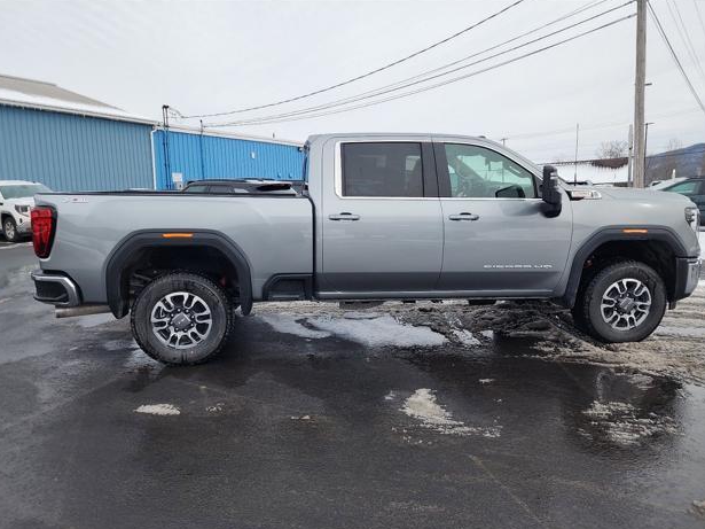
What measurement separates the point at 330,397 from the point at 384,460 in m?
1.02

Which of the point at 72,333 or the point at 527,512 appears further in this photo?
the point at 72,333

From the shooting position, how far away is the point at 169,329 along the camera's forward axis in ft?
15.2

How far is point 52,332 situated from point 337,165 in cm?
390

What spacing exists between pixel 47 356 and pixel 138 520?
10.6 feet

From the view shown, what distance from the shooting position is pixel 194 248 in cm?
475

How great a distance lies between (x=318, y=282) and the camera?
4.74 metres

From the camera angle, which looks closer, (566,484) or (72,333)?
(566,484)

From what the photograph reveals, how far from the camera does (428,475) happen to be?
9.54 ft

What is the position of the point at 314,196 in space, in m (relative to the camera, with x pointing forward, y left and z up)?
(4.66, 0.34, 0.60)

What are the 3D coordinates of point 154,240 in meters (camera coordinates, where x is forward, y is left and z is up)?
(4.45, 1.68, 0.20)

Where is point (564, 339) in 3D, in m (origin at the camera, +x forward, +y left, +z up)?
(5.43, -2.20, -0.77)

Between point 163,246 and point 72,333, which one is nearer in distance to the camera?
point 163,246

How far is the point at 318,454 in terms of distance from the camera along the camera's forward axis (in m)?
3.14

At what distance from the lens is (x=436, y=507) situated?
261 cm

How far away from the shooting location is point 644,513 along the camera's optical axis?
100 inches

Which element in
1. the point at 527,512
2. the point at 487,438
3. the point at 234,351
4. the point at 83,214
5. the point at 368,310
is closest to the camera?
the point at 527,512

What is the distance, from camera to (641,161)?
16.1 metres

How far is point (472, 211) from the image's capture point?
185 inches

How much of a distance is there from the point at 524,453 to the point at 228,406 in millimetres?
2077

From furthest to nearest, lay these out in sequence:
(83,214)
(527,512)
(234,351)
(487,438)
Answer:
1. (234,351)
2. (83,214)
3. (487,438)
4. (527,512)

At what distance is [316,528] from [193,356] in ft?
8.42

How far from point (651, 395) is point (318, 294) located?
281 centimetres
